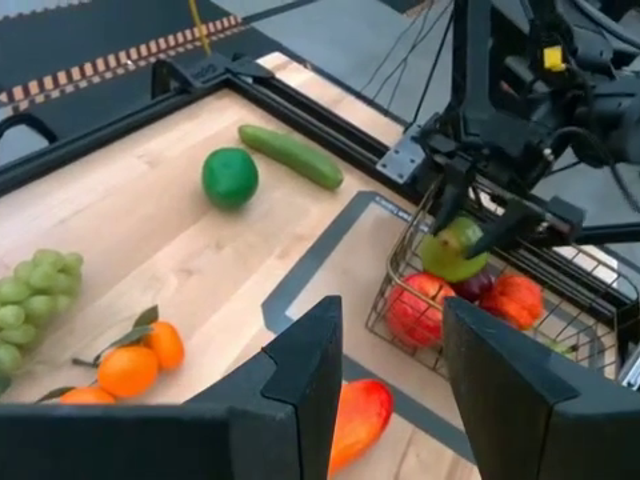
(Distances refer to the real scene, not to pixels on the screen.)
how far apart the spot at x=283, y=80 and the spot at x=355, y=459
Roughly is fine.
Approximately 61 centimetres.
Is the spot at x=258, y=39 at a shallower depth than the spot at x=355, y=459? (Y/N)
N
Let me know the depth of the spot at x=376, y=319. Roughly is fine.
The depth is 50 centimetres.
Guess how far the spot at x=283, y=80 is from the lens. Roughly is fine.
The spot at x=283, y=80 sits about 75 centimetres away.
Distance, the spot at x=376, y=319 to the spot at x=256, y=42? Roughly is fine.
Approximately 242 centimetres.
